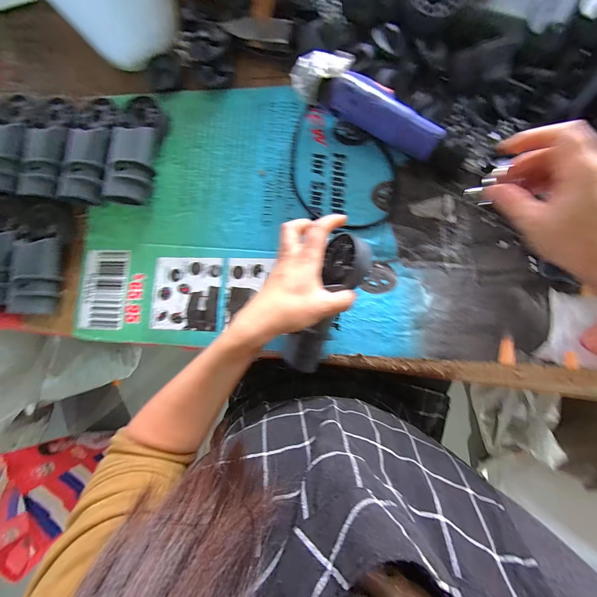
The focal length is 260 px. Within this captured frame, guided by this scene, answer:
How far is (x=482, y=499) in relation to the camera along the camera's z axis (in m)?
0.193

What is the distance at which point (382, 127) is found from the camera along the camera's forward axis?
333 millimetres

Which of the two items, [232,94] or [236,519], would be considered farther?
[232,94]

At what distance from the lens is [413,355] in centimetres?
32.5

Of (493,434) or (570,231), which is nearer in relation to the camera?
(570,231)

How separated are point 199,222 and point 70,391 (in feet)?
3.137

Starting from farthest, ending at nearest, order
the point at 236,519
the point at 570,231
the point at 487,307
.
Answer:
1. the point at 487,307
2. the point at 570,231
3. the point at 236,519

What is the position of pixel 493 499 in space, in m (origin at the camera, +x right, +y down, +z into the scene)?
(0.150, 0.154, 0.198)

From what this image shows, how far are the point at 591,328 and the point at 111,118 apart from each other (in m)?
0.705

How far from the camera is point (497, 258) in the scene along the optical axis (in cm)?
33.3

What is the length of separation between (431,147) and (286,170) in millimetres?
187

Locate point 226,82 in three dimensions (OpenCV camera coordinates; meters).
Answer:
(-0.107, -0.322, 0.383)

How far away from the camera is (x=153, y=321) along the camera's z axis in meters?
0.370

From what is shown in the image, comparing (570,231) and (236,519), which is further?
(570,231)

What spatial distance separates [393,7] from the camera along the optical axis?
13.06 inches

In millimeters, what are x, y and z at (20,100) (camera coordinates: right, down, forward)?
(-449, -320, 415)

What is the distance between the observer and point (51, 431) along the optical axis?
1129mm

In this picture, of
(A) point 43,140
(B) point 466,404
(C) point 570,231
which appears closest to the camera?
(C) point 570,231

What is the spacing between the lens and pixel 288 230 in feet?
0.910

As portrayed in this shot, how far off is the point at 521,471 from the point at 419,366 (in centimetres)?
86.9

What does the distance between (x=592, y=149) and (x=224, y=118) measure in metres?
0.416

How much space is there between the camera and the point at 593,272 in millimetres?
201

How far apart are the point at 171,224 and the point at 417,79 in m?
0.395
